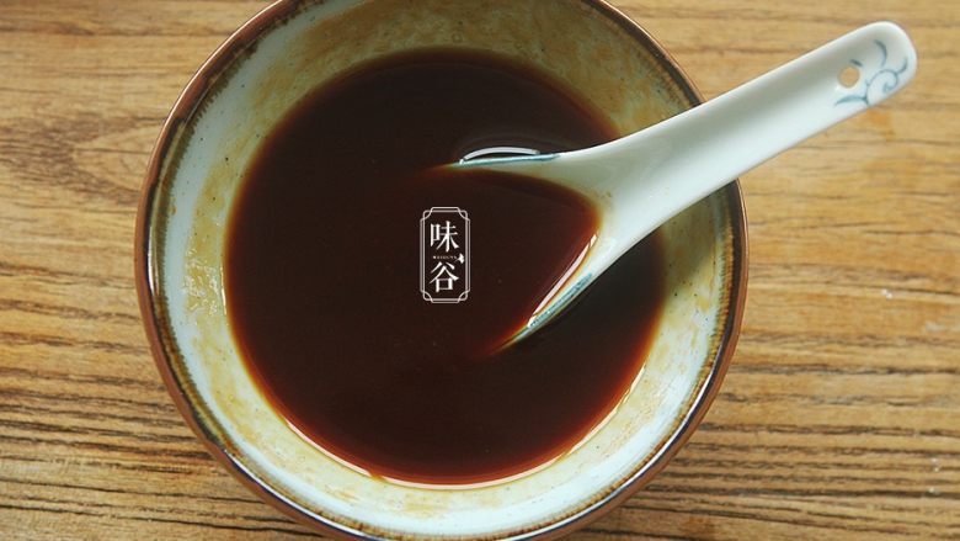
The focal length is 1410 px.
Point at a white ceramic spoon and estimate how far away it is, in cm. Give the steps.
Pixel: (712, 144)
Opposite edges: (508, 340), (907, 41)
Size in the image = √((907 − 508)² + (340 − 41)²) = 499 px
True size ≈ 10.8 cm
Distance = focal length × true size ÷ size in the image = 1410 × 10.8 ÷ 499 = 30.5 cm
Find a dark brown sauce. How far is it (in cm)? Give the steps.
Pixel: (369, 269)
Opposite edges: (325, 88), (536, 465)
Size in the image = √((536 − 325)² + (465 − 88)²) = 432 px
True size ≈ 10.0 cm
Distance = focal length × true size ÷ size in the image = 1410 × 10.0 ÷ 432 = 32.6 cm
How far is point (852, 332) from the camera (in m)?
0.343
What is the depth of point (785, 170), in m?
0.346
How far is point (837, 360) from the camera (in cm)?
34.2
